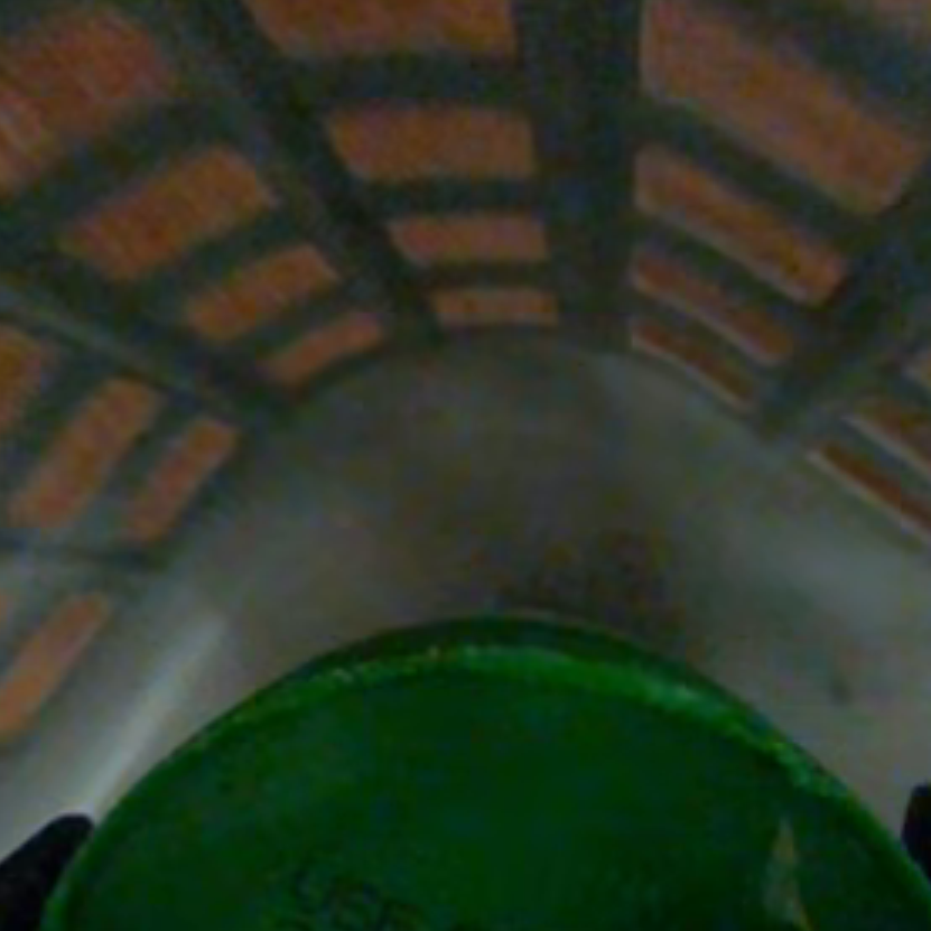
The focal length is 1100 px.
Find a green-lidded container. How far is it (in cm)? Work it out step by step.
Position in the image: (489, 872)
Edge pixels: (78, 857), (905, 857)
Span in the image = 905 − 78 = 827 px
Physical span ≈ 5.8 cm
Distance from the camera = focal length × physical span ÷ span in the image = 1100 × 5.8 ÷ 827 = 7.7 cm
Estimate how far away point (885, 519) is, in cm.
16.2
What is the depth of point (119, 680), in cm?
17.8
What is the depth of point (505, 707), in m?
0.080
